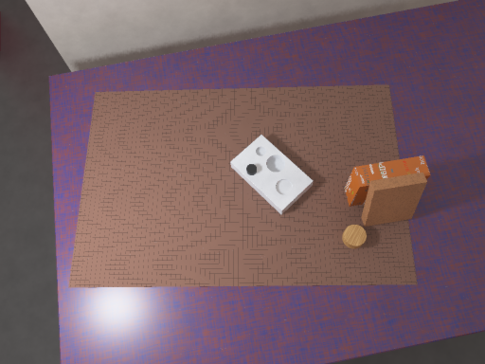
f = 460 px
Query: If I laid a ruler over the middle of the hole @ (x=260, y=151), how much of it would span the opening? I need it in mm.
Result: 22
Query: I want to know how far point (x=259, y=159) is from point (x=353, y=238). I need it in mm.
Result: 246
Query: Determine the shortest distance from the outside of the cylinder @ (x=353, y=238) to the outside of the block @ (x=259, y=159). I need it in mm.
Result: 112
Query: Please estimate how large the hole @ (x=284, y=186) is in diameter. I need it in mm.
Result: 34
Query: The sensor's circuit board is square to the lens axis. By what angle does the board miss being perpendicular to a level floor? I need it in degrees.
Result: 68
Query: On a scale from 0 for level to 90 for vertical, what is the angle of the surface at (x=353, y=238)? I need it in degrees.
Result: 1
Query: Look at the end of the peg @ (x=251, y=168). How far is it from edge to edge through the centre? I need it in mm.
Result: 21
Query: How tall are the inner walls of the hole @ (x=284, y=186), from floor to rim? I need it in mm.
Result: 6
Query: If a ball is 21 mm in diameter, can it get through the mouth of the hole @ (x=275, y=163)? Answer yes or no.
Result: Yes.
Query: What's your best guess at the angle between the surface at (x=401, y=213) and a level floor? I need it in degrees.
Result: 76
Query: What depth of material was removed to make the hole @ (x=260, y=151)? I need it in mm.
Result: 8
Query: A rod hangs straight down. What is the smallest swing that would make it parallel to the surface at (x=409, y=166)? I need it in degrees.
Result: 90
